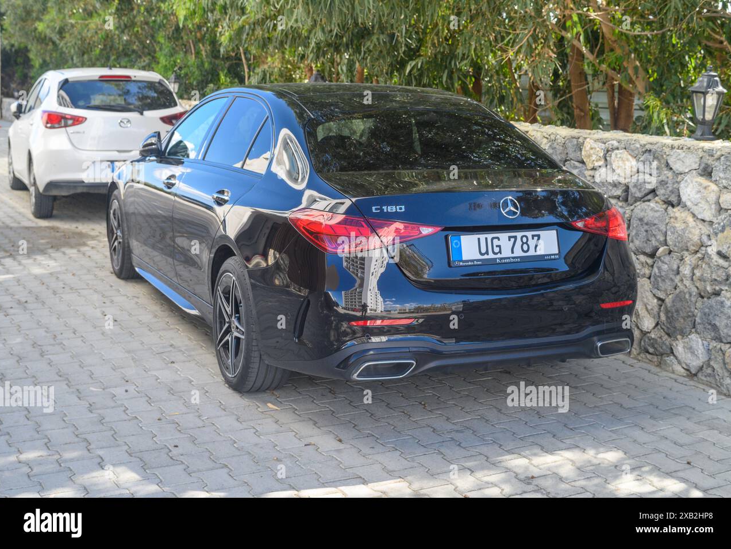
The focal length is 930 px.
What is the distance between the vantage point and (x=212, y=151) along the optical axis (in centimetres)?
605

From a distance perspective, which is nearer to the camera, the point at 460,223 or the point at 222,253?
the point at 460,223

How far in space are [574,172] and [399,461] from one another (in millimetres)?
3017

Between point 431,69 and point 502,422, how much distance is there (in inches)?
220

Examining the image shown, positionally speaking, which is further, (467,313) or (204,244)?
(204,244)

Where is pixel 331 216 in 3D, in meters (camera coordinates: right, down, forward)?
(-0.16, -0.28, 4.49)

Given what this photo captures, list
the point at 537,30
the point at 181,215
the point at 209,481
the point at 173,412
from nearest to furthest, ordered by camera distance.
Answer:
the point at 209,481 < the point at 173,412 < the point at 181,215 < the point at 537,30

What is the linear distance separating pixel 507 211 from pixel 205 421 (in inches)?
77.2

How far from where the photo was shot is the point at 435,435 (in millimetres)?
4866

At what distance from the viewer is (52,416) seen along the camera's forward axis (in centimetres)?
510

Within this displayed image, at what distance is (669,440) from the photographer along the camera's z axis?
4.81 m

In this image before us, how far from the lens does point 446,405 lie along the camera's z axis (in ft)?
17.4

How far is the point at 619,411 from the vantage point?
5.25 meters

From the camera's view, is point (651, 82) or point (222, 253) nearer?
point (222, 253)

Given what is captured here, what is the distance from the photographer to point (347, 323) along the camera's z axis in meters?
4.44

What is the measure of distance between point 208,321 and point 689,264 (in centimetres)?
300

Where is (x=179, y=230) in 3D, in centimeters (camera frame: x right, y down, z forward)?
(-122, -29, 615)

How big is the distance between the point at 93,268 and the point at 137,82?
3.35m

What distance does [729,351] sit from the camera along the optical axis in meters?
5.50

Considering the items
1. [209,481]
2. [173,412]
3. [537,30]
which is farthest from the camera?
[537,30]

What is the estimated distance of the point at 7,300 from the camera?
297 inches

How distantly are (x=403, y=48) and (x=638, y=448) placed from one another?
597 centimetres

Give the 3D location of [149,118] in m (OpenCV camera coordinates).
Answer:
(-2.50, -1.80, 10.83)
